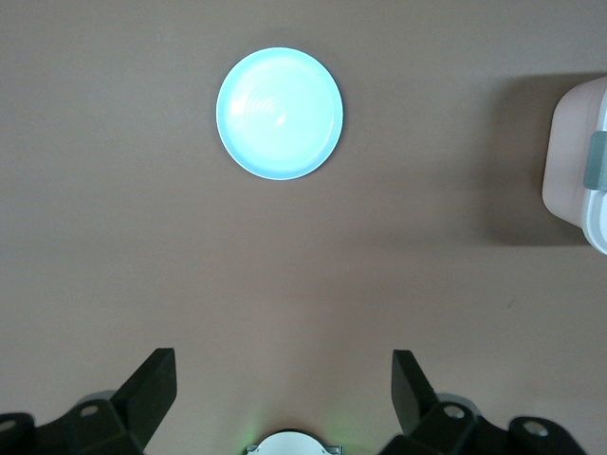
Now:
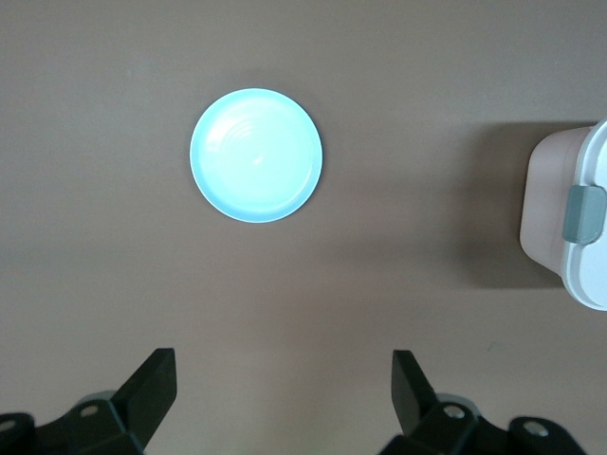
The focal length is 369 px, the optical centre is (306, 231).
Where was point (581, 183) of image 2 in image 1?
[604, 129]
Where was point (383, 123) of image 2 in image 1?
[403, 79]
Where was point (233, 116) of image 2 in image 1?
[257, 75]
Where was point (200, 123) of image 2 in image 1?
[226, 83]
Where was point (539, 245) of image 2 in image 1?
[560, 198]
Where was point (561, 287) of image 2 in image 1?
[584, 245]
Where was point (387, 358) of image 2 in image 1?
[406, 313]
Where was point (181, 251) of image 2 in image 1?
[209, 209]
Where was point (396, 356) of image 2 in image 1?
on the gripper
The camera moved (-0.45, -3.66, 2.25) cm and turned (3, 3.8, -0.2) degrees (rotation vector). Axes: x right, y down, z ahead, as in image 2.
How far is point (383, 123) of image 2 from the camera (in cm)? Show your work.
In image 1: (403, 79)
Lens distortion: small
Without the rotation = (403, 79) rotated by (-3, -3.8, 0.2) degrees = (376, 103)
Disparity in y = 103 - 123 = -20 px
Pixels from centre = 103 - 231 = -128 px
Depth = (focal length * move down - pixels from centre * move ahead) / disparity = (369 * (-3.66) - (-128) * 2.25) / (-20) = (-1350.54 - (-288)) / (-20) = -1062.54 / (-20) = 53.1 cm
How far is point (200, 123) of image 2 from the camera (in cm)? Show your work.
In image 1: (226, 83)
Lens distortion: small
Without the rotation = (226, 83) rotated by (-3, -3.8, 0.2) degrees = (202, 102)
Disparity in y = 102 - 123 = -21 px
Pixels from centre = 102 - 231 = -129 px
Depth = (focal length * move down - pixels from centre * move ahead) / disparity = (369 * (-3.66) - (-129) * 2.25) / (-21) = (-1350.54 - (-290.25)) / (-21) = -1060.29 / (-21) = 50.5 cm
